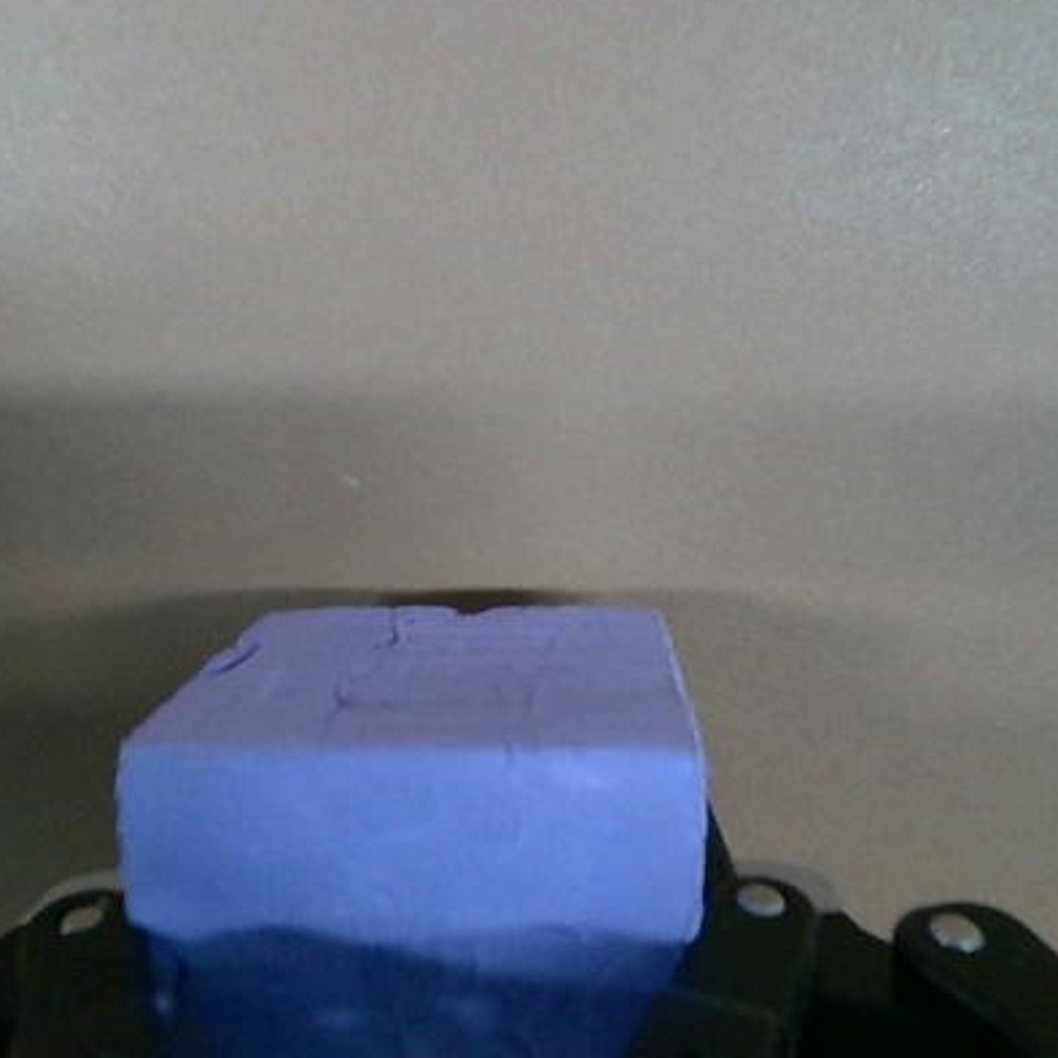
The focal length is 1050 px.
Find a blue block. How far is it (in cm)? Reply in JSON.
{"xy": [418, 827], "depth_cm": 10.6}
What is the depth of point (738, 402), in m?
0.185
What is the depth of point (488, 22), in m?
0.179
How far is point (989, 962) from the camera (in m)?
0.100
